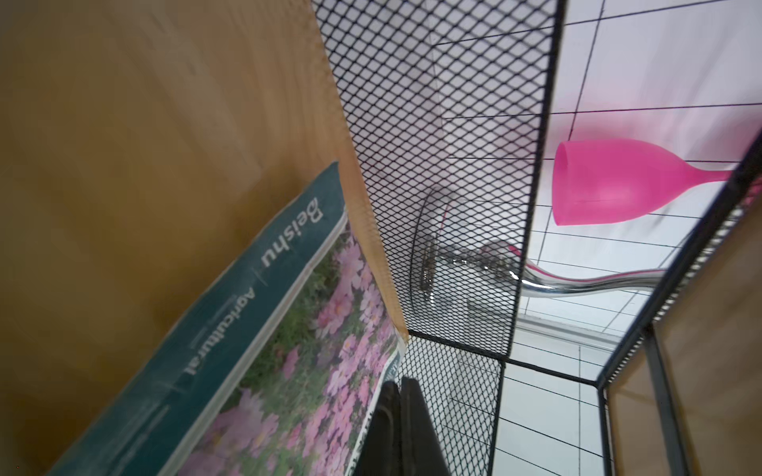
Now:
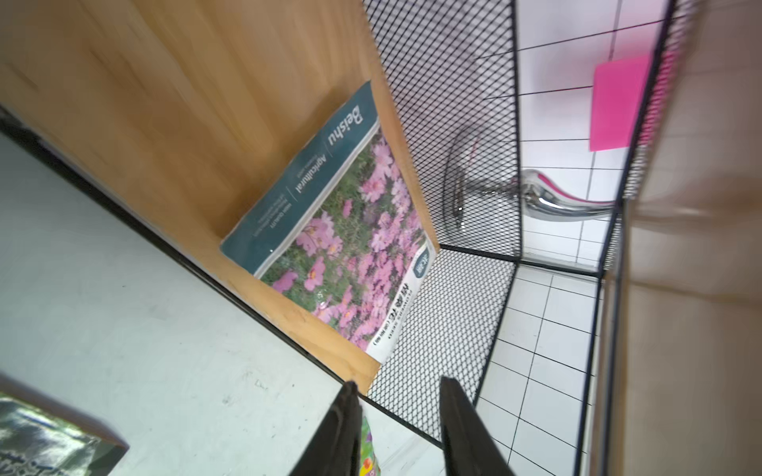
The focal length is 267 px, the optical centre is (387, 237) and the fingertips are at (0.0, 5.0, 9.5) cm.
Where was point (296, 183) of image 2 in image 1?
[187, 359]
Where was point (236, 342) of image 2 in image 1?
out of view
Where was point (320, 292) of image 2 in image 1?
out of view
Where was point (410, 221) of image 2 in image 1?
[381, 332]
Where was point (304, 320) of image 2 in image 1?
out of view
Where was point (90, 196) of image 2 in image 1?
out of view
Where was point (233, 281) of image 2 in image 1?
out of view
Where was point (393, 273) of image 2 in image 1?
[355, 408]
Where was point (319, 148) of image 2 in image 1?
[242, 281]
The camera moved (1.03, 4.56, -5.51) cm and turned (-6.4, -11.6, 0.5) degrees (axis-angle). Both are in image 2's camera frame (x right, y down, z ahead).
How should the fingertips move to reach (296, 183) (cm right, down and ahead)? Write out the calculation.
Match in image 1: (187, 359)
Lens distortion: small
Corrected for the turn = (187, 359) rotated by (6.4, 11.6, -0.5) degrees = (268, 314)
Disparity in y = 314 - 183 = 131 px
Pixels from centre = 314 - 237 = 77 px
Depth = (focal length * move down - pixels from centre * move ahead) / disparity = (267 * 4.56 - 77 * (-5.51)) / 131 = (1217.52 - (-424.27)) / 131 = 1641.79 / 131 = 12.5 cm
Right of the camera = (x - centre x) * depth / focal length = (296 - 387) * 12.5 / 267 = -4.3 cm
Down from the camera = (y - centre y) * depth / focal length = (183 - 237) * 12.5 / 267 = -2.5 cm
From the fingertips = (right, down, depth) - fingertips = (-4.3, -2.5, 12.5) - (0.0, 5.0, 9.5) = (-4.3, -7.5, 3.0) cm
Between the fingers? no
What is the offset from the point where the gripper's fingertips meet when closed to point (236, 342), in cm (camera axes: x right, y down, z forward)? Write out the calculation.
Match in image 1: out of view, so can't triangulate
Depth ≈ 14.1 cm
Right of the camera ≈ -8.0 cm
Down from the camera ≈ 5.2 cm
From the fingertips = (right, down, depth) - fingertips = (-8.0, 5.2, 14.1) - (0.0, 5.0, 9.5) = (-8.0, 0.2, 4.6) cm
Between the fingers? no
